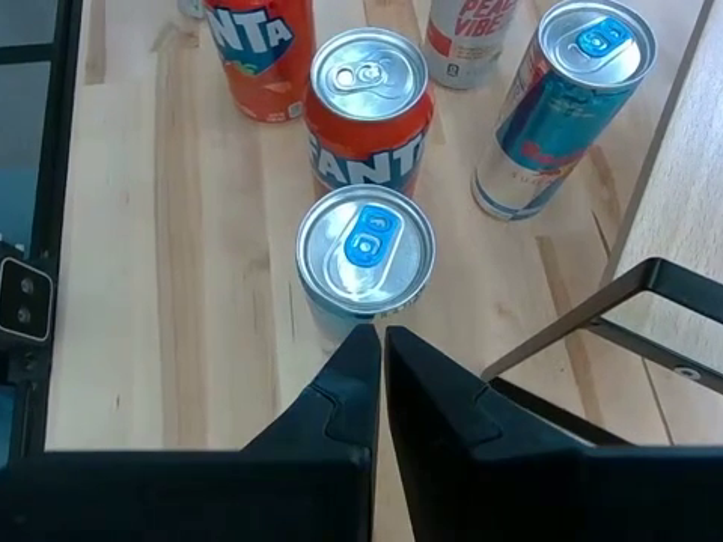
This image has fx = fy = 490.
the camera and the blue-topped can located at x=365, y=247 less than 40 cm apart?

Yes

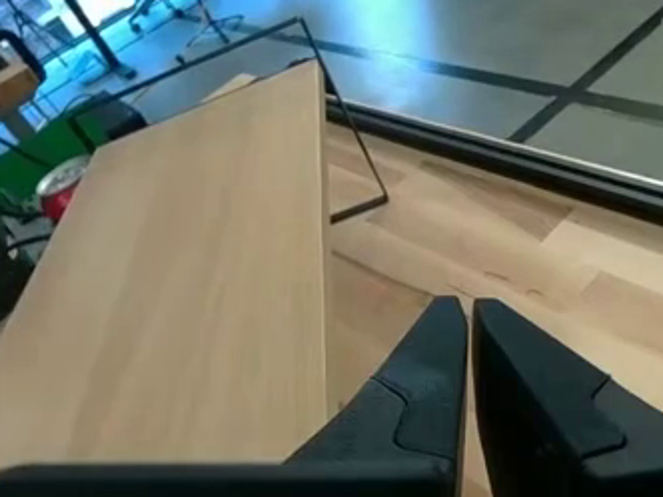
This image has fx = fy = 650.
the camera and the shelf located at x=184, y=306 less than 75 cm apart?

Yes

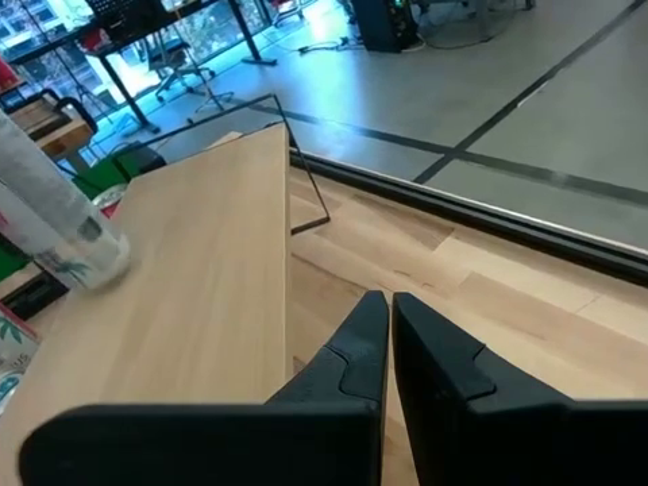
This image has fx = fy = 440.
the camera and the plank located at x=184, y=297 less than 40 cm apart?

Yes

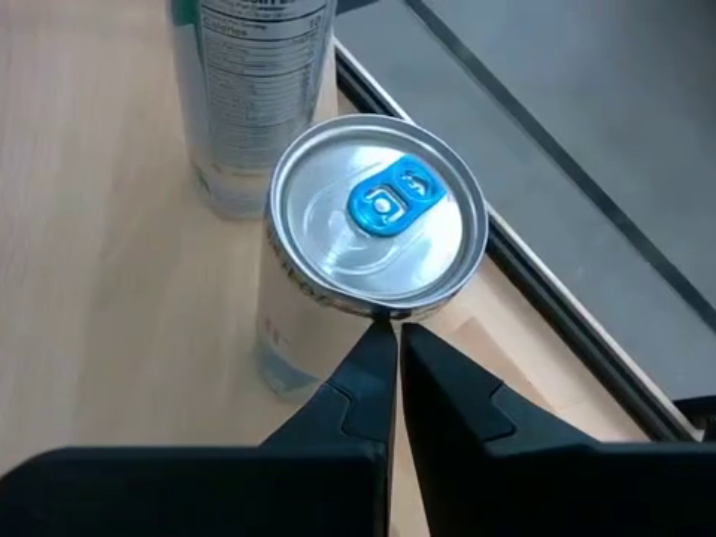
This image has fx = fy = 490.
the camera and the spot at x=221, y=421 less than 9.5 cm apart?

No

